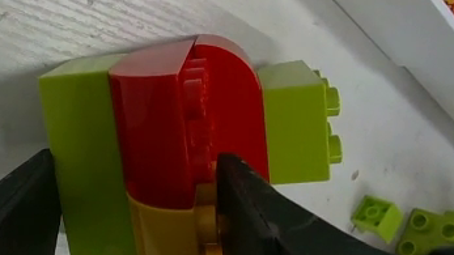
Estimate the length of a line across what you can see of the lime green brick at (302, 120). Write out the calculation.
True span ≈ 1.9 cm
Edges: (266, 125), (327, 118)
Span in the image = √((327 − 266)² + (125 − 118)²) = 61 px
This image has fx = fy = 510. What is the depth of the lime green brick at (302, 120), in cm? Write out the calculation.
Distance = focal length × true span ÷ span in the image = 510 × 1.9 ÷ 61 = 15.9 cm
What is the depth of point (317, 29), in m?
0.22
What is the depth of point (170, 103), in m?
0.12
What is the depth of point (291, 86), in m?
0.16
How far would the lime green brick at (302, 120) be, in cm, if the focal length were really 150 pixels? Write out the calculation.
Distance = focal length × true span ÷ span in the image = 150 × 1.9 ÷ 61 = 4.7 cm
